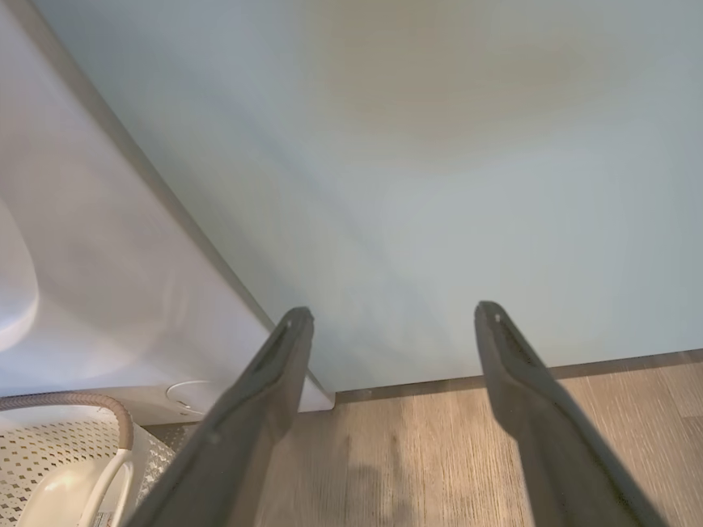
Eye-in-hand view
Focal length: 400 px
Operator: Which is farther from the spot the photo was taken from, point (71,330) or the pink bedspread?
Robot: I don't see any pink bedspread in this image.
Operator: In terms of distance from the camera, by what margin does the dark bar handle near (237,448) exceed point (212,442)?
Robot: The camera can't see the dark bar handle from here.
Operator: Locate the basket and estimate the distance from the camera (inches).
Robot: (0,469), 19.8 inches
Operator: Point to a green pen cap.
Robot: I can't spot any green pen cap.
